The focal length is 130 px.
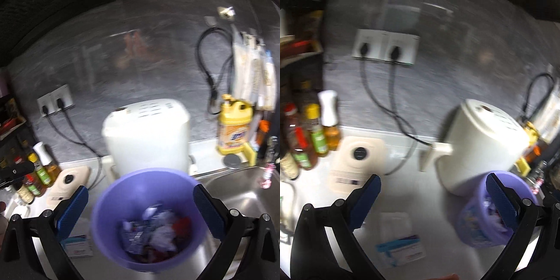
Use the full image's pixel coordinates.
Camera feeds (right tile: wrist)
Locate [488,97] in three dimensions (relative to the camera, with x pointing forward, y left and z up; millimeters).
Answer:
(419, -246, 158)

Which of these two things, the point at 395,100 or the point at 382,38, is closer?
the point at 382,38

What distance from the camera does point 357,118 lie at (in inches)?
17.07

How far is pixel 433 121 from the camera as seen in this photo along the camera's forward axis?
0.474m

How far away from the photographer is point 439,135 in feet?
1.711

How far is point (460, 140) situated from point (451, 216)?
227 millimetres

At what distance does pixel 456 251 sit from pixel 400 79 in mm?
511

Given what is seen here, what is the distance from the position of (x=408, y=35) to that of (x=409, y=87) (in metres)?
0.159

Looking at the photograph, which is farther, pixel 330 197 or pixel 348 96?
pixel 348 96

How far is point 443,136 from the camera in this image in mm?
527

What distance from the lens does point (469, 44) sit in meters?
0.297

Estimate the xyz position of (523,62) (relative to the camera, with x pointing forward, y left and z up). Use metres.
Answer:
(0.316, -0.378, 0.294)

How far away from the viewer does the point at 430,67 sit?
0.347m

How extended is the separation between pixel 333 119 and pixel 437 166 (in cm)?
39.1

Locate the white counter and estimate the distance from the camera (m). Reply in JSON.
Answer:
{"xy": [409, 189], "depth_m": 0.384}

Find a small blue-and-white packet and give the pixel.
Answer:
(401, 251)

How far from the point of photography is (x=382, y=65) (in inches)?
12.89

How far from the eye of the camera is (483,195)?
0.222 m

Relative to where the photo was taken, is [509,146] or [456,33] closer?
[509,146]
